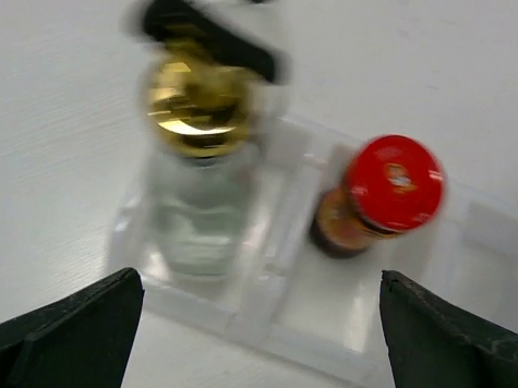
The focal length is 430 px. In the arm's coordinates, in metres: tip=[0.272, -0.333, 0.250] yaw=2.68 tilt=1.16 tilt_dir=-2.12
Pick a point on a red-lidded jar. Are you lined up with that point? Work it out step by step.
Red-lidded jar: pixel (389, 193)
Where the gripper would land if lowered straight down: (217, 318)
Error right in the image ~ 0.093 m
Error up in the image ~ 0.069 m
Image right, in the arm's axes = (cos(yaw), sin(yaw)) = (cos(2.68), sin(2.68)) = (-0.895, 0.445)
Image up, in the arm's axes = (-sin(yaw), cos(yaw)) = (-0.445, -0.895)
Move = error right * image right + error up * image up = 0.093 * (-0.895, 0.445) + 0.069 * (-0.445, -0.895) = (-0.114, -0.020) m
Target = tip + move = (0.272, -0.333) + (-0.114, -0.020) = (0.158, -0.353) m
Distance to move = sqrt((-0.114)**2 + (-0.020)**2) = 0.116 m
Lined up (within 0.02 m)? 0.116 >= 0.02, so no
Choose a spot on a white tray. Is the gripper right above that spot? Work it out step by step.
White tray: pixel (300, 305)
Where the gripper would land if lowered straight down: (217, 318)
Error right in the image ~ 0.076 m
Error up in the image ~ 0.015 m
Image right, in the arm's axes = (cos(yaw), sin(yaw)) = (cos(2.68), sin(2.68)) = (-0.895, 0.445)
Image up, in the arm's axes = (-sin(yaw), cos(yaw)) = (-0.445, -0.895)
Move = error right * image right + error up * image up = 0.076 * (-0.895, 0.445) + 0.015 * (-0.445, -0.895) = (-0.075, 0.020) m
Target = tip + move = (0.272, -0.333) + (-0.075, 0.020) = (0.197, -0.313) m
Distance to move = sqrt((-0.075)**2 + 0.020**2) = 0.078 m
Lined up (within 0.02 m)? 0.078 >= 0.02, so no
